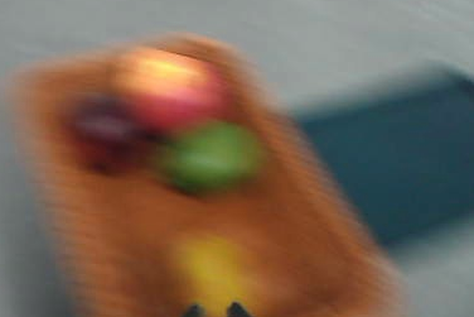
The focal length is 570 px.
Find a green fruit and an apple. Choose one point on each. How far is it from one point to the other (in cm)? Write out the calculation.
Green fruit: at (216, 154), depth ≈ 44.8 cm
Apple: at (174, 91), depth ≈ 46.6 cm
Difference across the image ≈ 6.2 cm
Depth difference = 46.6 - 44.8 = 1.8 cm
Total distance = √(difference across the image² + depth difference²) = √(6.2² + 1.8²) = 6.5 cm
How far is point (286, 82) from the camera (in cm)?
60.2
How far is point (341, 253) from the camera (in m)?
0.410
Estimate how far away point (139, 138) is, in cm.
46.5
